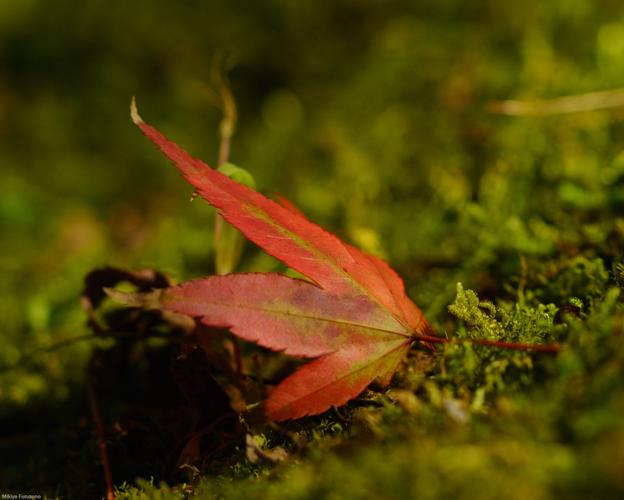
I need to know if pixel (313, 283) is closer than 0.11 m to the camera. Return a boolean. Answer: True
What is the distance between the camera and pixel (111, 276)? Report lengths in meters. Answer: 0.101 m
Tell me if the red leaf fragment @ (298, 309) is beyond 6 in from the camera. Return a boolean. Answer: False
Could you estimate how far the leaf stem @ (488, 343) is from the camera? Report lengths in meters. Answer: 0.069 m
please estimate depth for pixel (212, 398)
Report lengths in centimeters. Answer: 8.2 cm
